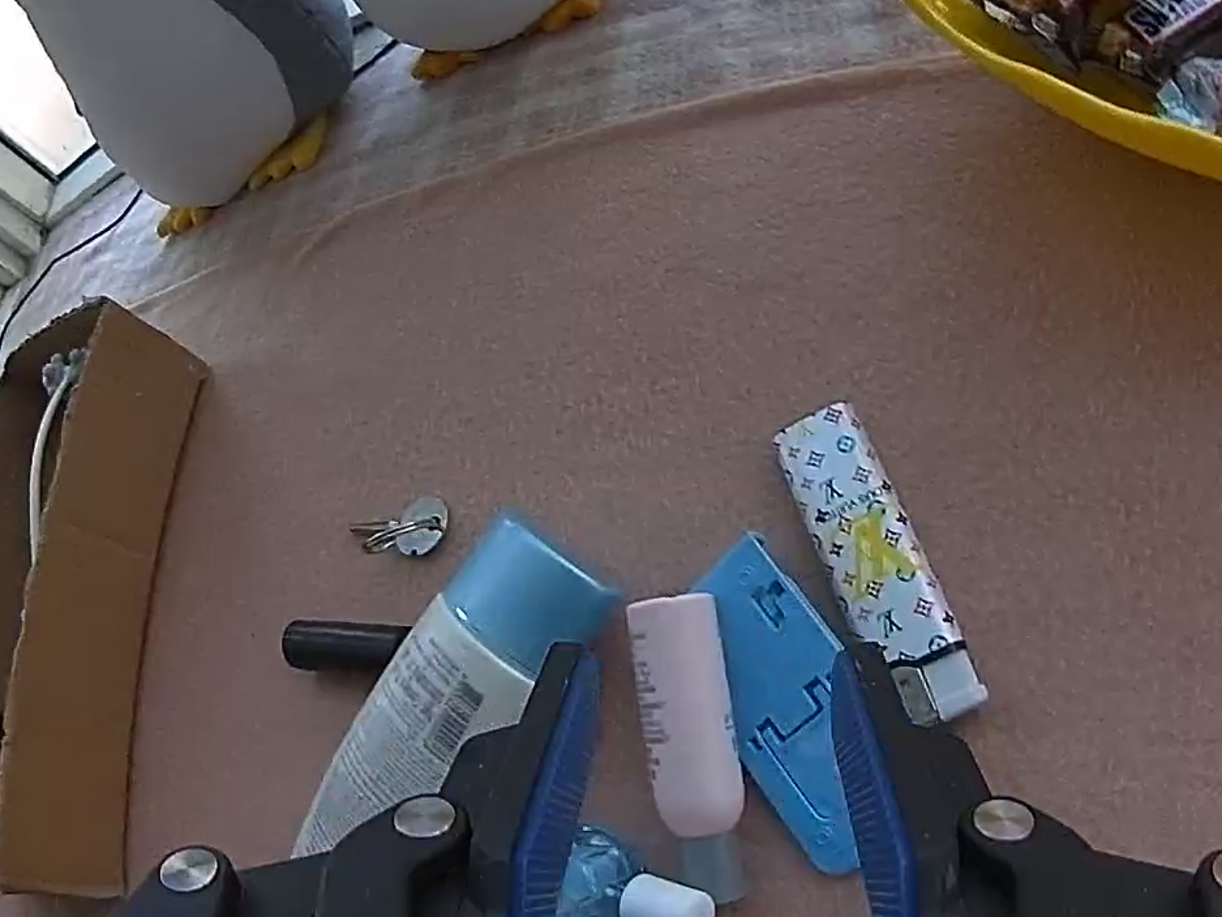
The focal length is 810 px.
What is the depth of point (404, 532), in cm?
24.3
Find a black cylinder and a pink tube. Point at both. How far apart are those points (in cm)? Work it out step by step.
Black cylinder: pixel (344, 646), depth ≈ 22.3 cm
Pink tube: pixel (684, 735), depth ≈ 16.8 cm
Gap in the image plane ≈ 10.5 cm
Depth gap = 22.3 - 16.8 = 5.5 cm
Straight-line distance = √(gap in the image plane² + depth gap²) = √(10.5² + 5.5²) = 11.9 cm
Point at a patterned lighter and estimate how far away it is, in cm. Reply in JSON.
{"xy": [873, 558], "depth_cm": 18.2}
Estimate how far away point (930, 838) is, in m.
0.076
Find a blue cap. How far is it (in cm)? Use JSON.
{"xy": [531, 588], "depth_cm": 18.8}
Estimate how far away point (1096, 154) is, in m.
0.212
